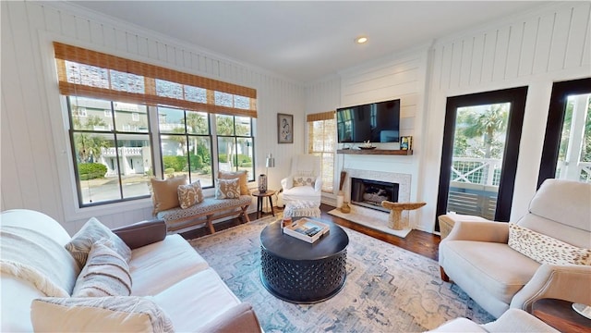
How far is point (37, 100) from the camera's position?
202cm

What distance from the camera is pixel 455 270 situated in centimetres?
165

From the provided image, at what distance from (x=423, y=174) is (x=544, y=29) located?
1.93 m

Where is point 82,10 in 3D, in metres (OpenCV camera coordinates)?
(-2.26, -1.65, 2.12)

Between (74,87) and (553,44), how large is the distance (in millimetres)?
5034

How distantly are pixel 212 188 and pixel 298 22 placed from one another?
269 cm

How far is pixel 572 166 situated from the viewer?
2062 millimetres

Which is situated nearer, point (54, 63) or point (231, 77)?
point (54, 63)

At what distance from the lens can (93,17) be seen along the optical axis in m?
2.20

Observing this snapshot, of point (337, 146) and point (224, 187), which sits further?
point (337, 146)

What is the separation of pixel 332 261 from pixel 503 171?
2451 mm

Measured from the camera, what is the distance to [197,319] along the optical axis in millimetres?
1024

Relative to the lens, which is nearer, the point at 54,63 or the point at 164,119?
the point at 54,63

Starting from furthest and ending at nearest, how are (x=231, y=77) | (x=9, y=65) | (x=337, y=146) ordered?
(x=337, y=146)
(x=231, y=77)
(x=9, y=65)

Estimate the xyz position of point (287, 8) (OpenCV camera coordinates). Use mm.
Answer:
(-82, -1650, 2098)

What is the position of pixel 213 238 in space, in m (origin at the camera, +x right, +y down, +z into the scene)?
(-1.14, 1.00, 2.79)

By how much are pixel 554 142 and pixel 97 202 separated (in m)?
5.21

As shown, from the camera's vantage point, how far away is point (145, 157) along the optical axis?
2762mm

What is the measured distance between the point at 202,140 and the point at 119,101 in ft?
3.60

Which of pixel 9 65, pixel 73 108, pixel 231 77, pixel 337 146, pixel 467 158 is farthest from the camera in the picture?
pixel 337 146

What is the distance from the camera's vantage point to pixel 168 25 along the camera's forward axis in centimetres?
242

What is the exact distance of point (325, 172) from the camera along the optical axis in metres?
4.48

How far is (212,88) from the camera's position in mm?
3150
